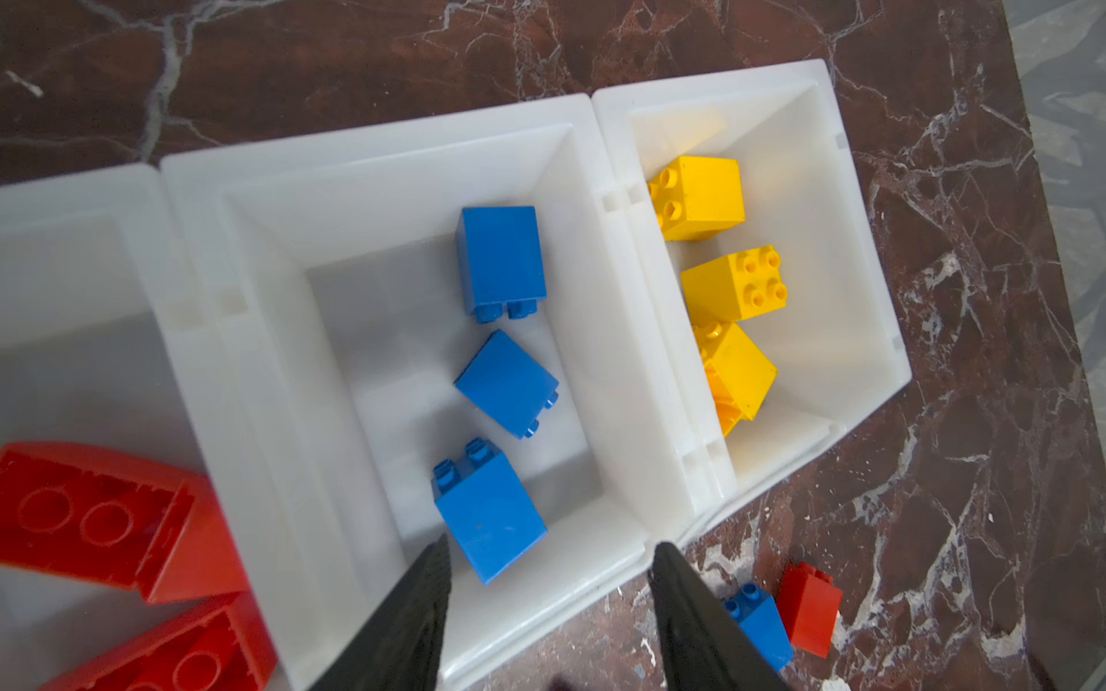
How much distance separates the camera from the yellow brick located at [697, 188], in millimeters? ~198mm
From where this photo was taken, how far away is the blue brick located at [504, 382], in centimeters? ~17.6cm
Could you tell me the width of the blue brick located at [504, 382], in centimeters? ~3.9cm
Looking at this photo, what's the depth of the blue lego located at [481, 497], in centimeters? ~15.3cm
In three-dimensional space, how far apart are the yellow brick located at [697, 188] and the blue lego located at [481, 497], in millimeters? ~172mm
